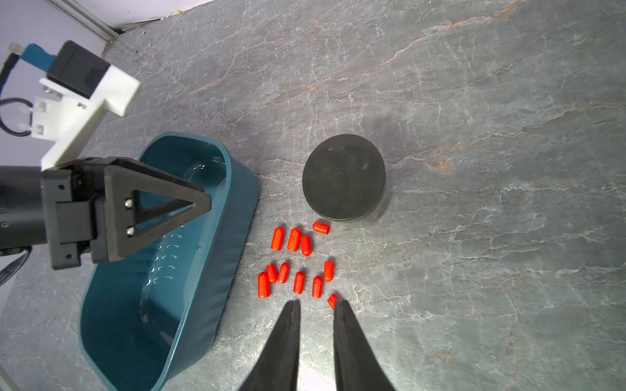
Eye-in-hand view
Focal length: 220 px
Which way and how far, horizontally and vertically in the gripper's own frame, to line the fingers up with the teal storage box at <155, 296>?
0.219m left; 0.167m down.

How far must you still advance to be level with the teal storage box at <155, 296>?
Approximately 0.142m.

